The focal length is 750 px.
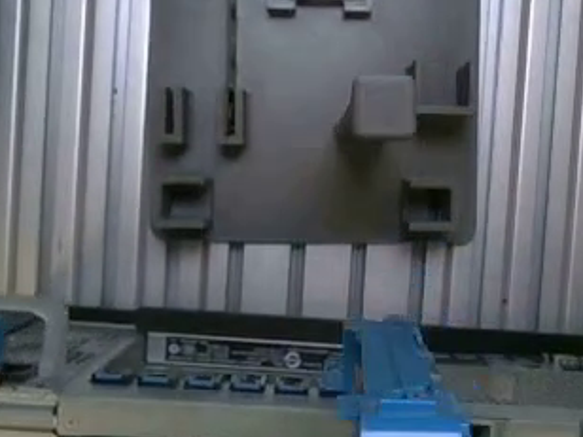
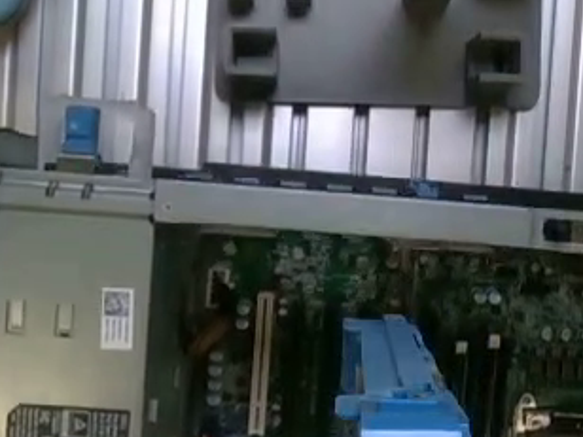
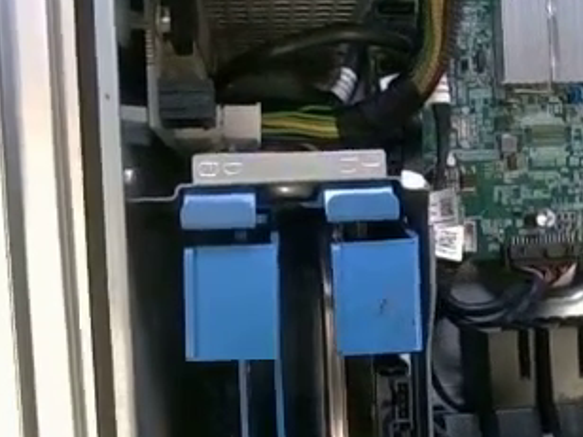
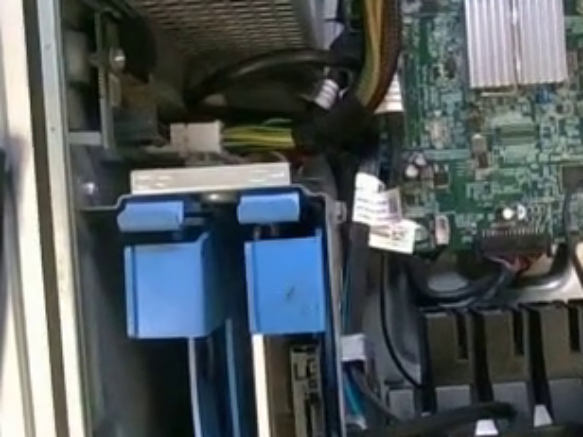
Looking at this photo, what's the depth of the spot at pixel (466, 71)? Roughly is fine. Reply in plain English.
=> From where the picture was taken, the spot at pixel (466, 71) is about 338 mm away.
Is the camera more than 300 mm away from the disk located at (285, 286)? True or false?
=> false
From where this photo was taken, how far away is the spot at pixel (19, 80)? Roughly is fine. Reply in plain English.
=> The spot at pixel (19, 80) has a depth from the camera of 385 mm.
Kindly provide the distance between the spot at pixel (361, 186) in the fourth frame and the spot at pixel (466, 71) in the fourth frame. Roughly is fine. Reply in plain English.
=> The distance from the spot at pixel (361, 186) in the fourth frame to the spot at pixel (466, 71) in the fourth frame is 92 mm.
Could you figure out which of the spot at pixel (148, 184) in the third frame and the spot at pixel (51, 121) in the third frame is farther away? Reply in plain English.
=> Between the spot at pixel (148, 184) in the third frame and the spot at pixel (51, 121) in the third frame, the one lying at greater depth is the spot at pixel (51, 121) in the third frame.
